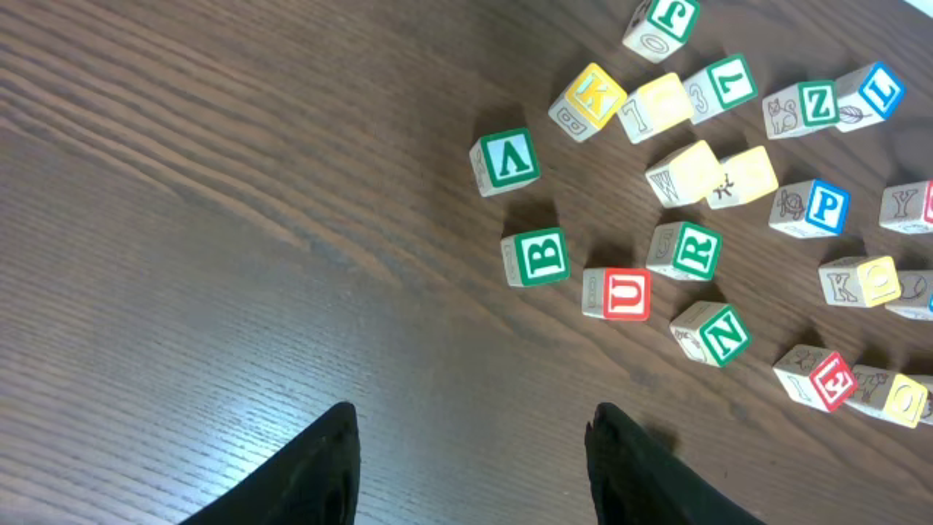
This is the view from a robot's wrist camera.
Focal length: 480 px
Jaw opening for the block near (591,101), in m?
Roughly 0.039 meters.
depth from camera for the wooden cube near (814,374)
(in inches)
Looks like 12.0 inches.
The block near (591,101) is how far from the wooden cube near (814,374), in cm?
Roughly 22.8 centimeters in a straight line.
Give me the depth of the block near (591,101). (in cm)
27.9 centimeters, roughly.
